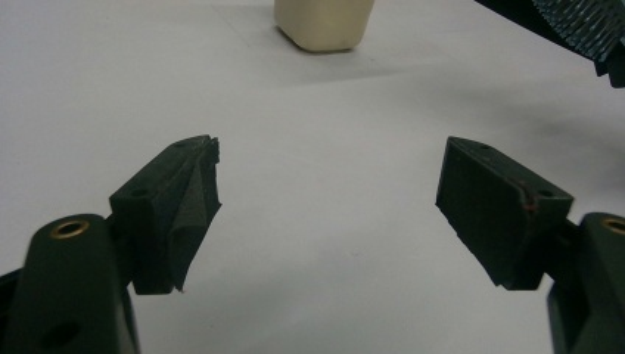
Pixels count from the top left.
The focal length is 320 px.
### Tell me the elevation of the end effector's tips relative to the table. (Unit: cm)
I'd estimate 7.3 cm.

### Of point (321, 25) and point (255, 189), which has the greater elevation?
It's point (321, 25).

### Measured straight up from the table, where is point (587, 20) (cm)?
It's 10.3 cm up.

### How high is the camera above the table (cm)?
It's 14.4 cm up.

